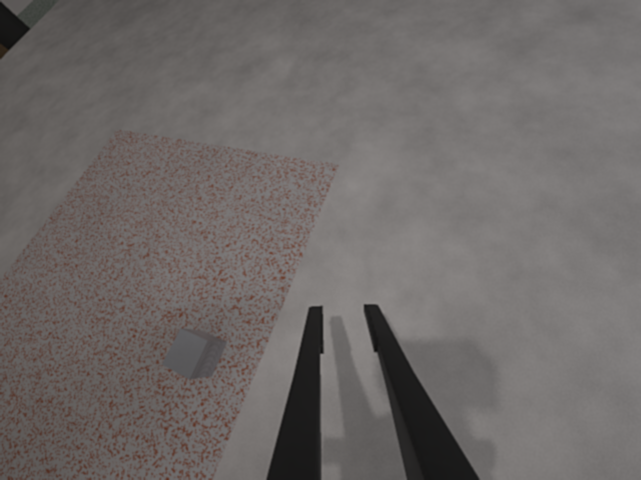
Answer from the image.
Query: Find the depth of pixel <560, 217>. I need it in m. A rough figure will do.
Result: The distance between the lens and pixel <560, 217> is 0.18 m.
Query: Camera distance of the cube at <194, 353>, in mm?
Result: The cube at <194, 353> has a depth from the camera of 174 mm.
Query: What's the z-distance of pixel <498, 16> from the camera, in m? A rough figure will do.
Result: The z-distance from the camera to pixel <498, 16> is 0.28 m.
